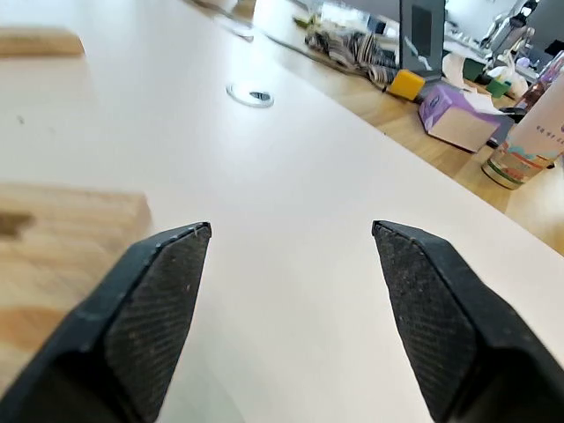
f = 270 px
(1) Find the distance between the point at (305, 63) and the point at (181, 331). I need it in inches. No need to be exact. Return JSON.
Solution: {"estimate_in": 24}
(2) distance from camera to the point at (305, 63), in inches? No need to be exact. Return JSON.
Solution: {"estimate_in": 22}
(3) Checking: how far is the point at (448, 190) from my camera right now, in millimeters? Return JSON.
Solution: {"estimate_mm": 339}
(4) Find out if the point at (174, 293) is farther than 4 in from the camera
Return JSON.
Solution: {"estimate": false}
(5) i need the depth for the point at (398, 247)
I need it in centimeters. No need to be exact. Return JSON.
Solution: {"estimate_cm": 8}
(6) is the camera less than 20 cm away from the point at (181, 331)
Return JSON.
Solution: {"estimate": true}
